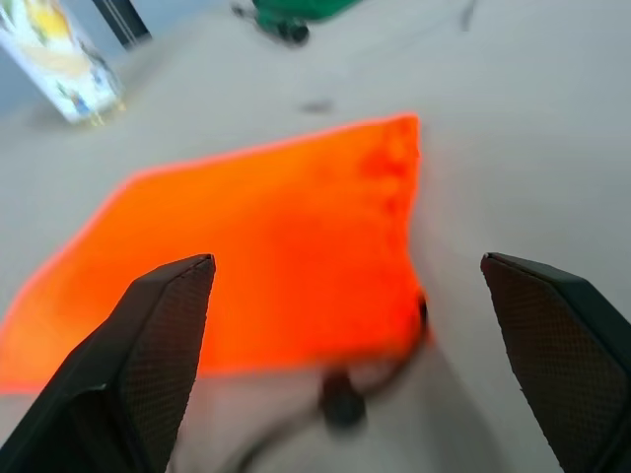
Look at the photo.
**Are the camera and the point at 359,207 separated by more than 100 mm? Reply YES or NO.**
YES

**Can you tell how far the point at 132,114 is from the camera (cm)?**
37.1 cm

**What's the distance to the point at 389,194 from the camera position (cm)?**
16.7 cm

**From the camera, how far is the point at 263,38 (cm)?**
39.6 cm

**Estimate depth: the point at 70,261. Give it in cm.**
20.2 cm

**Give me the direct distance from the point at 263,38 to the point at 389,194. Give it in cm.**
30.7 cm

